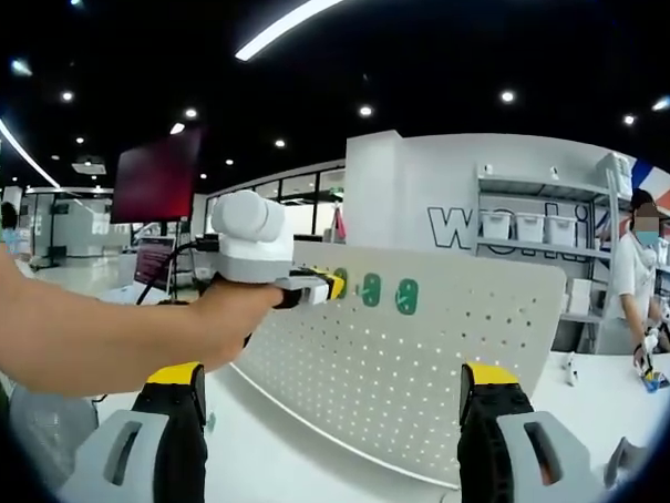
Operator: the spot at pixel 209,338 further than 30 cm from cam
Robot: No
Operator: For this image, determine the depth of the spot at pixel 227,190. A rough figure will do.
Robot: About 569 cm
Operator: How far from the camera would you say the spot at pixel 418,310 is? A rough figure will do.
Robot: About 27 cm
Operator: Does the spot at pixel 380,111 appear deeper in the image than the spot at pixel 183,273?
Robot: No
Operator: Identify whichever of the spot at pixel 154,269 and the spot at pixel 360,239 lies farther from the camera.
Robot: The spot at pixel 360,239
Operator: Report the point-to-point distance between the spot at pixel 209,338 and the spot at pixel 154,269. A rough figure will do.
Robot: About 93 cm
